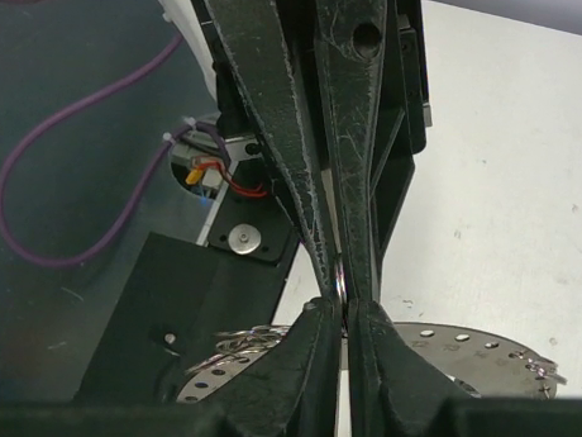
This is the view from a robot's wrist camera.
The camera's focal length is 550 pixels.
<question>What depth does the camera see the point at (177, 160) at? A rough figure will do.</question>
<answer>around 55 cm</answer>
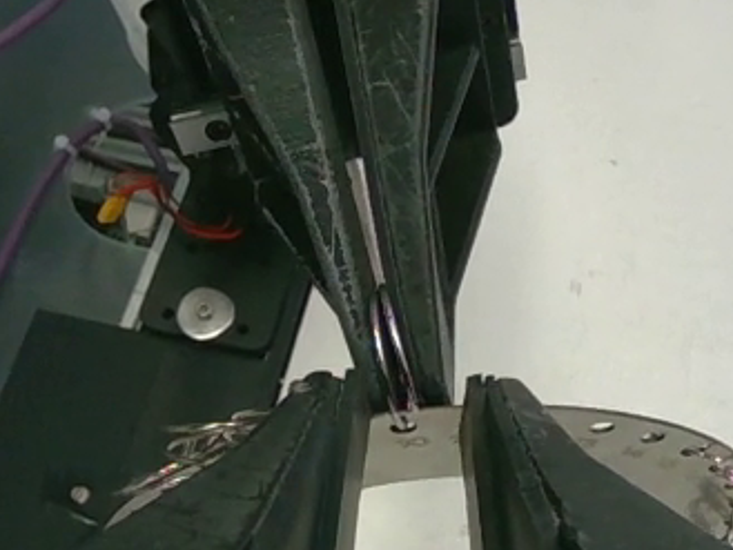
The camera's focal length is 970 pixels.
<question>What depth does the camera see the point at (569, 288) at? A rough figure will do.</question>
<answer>around 52 cm</answer>
